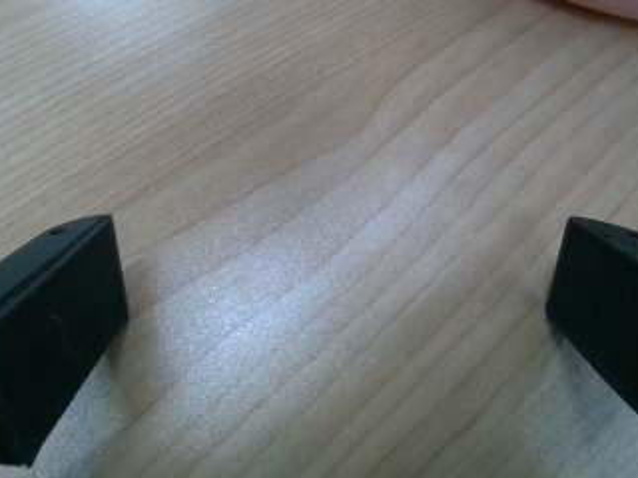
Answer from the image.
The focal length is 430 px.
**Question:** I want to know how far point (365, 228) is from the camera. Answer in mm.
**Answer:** Approx. 105 mm.

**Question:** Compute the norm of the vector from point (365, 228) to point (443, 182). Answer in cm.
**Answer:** Approx. 2.4 cm.

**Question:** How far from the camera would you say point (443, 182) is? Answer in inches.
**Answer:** Approx. 4.4 in.

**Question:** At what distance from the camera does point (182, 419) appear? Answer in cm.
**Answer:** Approx. 8.7 cm.

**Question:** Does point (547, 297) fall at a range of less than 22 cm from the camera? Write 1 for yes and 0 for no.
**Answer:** 1

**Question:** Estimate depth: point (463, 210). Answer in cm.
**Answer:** Approx. 10.8 cm.

